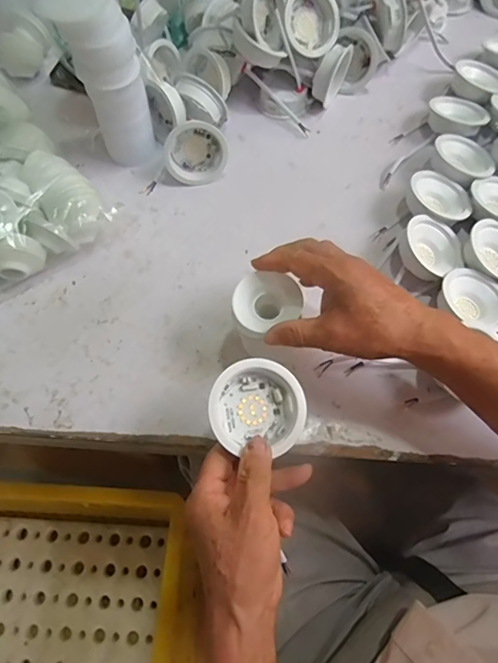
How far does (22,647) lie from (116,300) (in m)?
0.908

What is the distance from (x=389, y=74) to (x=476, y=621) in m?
0.629

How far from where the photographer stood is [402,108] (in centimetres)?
59.6

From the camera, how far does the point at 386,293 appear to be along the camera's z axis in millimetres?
330

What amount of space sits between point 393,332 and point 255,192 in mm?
288

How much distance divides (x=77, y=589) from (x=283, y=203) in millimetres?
954

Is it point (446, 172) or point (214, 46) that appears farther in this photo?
point (214, 46)

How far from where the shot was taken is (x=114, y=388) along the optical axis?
441mm

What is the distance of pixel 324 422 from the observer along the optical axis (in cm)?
42.1

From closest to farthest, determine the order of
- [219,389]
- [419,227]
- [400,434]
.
[219,389]
[400,434]
[419,227]

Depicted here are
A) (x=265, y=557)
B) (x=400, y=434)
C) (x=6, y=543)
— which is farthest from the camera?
(x=6, y=543)

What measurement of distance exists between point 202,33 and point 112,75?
0.588ft

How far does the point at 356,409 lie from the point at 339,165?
302 millimetres

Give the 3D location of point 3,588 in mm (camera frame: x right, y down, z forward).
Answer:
(-537, 564, 1002)

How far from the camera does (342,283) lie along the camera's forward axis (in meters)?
0.333

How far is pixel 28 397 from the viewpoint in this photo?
437 millimetres

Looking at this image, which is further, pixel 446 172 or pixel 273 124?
pixel 273 124

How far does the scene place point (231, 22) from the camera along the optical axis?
1.801 ft

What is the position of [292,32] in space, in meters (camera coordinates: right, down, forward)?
(0.050, -0.350, 0.535)

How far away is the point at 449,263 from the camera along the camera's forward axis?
1.543 feet

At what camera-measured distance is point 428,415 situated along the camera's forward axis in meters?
0.420

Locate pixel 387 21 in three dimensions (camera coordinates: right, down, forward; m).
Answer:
(0.171, -0.384, 0.565)

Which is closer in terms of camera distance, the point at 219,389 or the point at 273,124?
the point at 219,389
